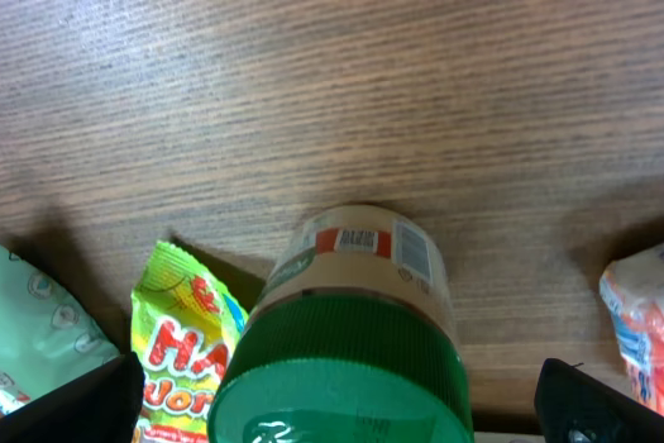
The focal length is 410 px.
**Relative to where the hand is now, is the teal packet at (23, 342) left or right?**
left

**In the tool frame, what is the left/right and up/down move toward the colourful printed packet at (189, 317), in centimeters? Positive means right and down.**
[-6.5, 3.7]

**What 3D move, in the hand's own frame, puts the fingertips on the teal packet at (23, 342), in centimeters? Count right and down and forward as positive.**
[-13.3, 4.4, 6.2]

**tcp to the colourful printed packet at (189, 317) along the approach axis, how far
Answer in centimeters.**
7.1

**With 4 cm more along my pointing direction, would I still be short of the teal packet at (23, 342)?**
yes

